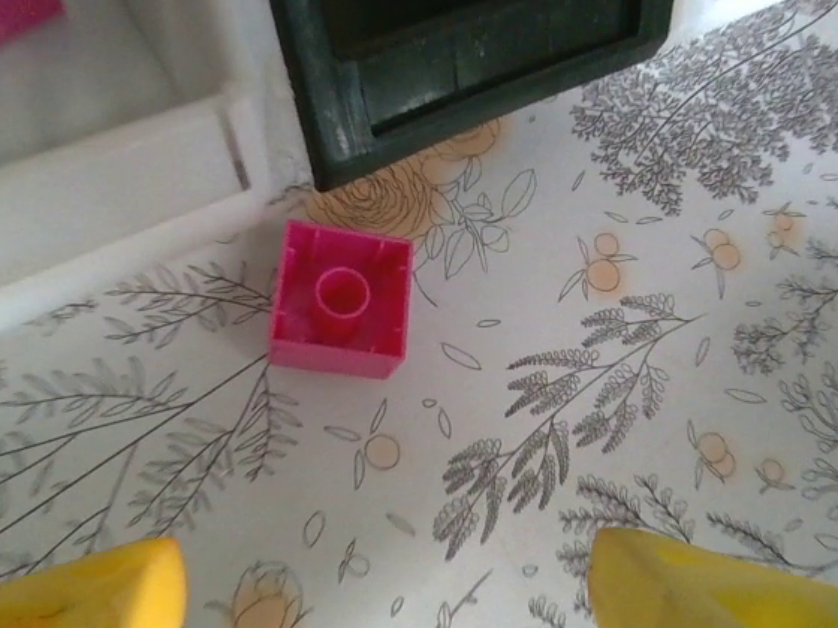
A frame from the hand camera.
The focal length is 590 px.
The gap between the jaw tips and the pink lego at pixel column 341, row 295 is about 71 millimeters.
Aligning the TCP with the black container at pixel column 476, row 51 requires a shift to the right.
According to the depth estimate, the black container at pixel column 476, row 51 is 148 millimeters from the camera.
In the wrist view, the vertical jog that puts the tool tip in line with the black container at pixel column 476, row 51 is 76 millimeters up.
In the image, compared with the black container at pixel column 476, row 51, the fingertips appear lower.
